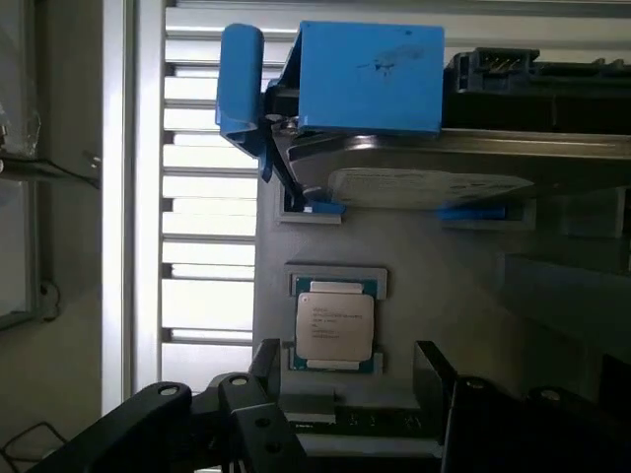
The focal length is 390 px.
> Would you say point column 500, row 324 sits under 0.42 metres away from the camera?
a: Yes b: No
a: Yes
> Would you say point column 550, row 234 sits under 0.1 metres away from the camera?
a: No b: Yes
a: No
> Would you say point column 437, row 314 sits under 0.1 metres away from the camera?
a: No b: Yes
a: No
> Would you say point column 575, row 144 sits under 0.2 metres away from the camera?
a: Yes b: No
a: Yes
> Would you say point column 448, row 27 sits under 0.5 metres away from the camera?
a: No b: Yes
b: Yes
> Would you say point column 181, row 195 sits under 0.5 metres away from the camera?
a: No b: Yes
b: Yes
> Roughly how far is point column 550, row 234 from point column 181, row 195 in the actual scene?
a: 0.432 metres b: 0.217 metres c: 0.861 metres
b: 0.217 metres
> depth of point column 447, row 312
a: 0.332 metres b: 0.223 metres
b: 0.223 metres
